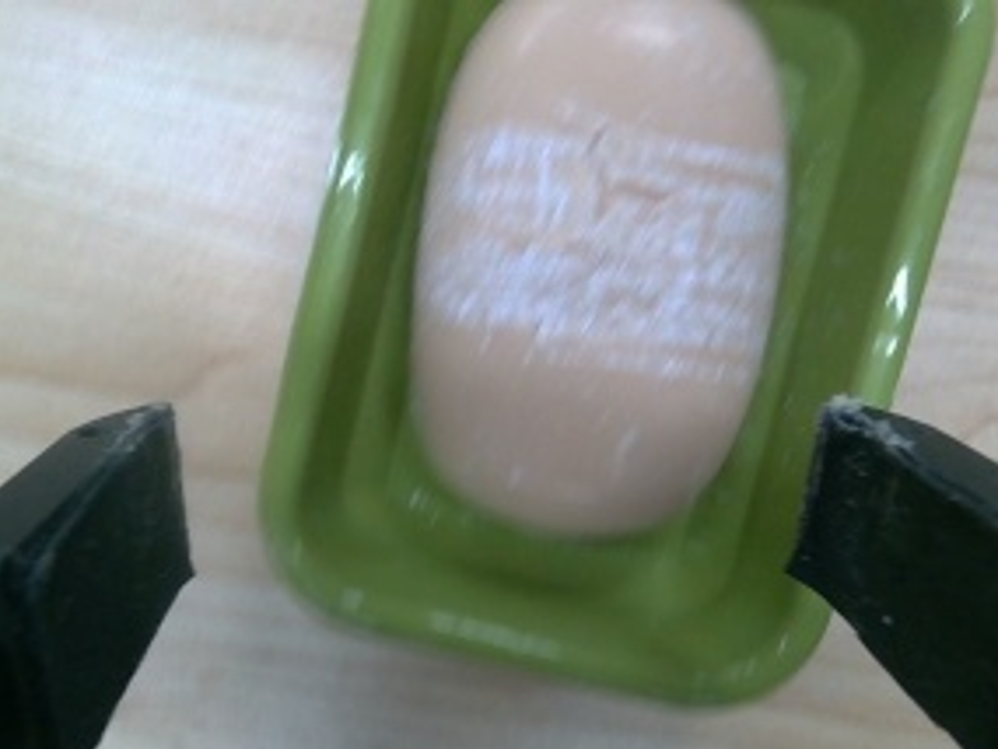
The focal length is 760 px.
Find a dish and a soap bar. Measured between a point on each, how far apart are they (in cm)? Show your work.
Dish: at (358, 435), depth ≈ 12.5 cm
Soap bar: at (604, 246), depth ≈ 10.7 cm
Gap across the image ≈ 4.6 cm
Depth gap = 12.5 − 10.7 = 1.8 cm
Total distance = √(gap across the image² + depth gap²) = √(4.6² + 1.8²) = 4.9 cm
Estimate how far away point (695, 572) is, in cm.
13.6
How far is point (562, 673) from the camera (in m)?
0.119
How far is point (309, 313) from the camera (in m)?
0.112
